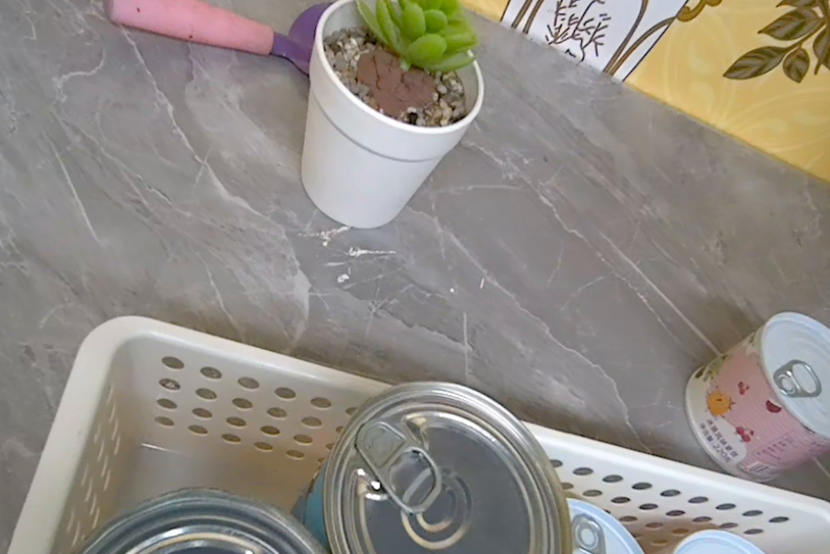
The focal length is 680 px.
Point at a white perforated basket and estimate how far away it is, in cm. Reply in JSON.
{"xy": [188, 408], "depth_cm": 28.1}
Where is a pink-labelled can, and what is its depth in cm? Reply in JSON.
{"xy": [779, 400], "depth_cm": 36.8}
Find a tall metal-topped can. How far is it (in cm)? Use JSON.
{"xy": [432, 502], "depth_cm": 21.9}
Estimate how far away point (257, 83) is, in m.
0.438
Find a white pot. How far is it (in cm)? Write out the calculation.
Position in the image: (371, 157)
Edge pixels: (310, 89), (439, 160)
Apparent size = √((439 − 310)² + (160 − 89)²) = 147 px
Physical size ≈ 7.3 cm
Depth = focal length × physical size ÷ apparent size = 680 × 7.3 ÷ 147 = 33.8 cm
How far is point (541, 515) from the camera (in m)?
0.228
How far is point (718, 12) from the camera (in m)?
0.543
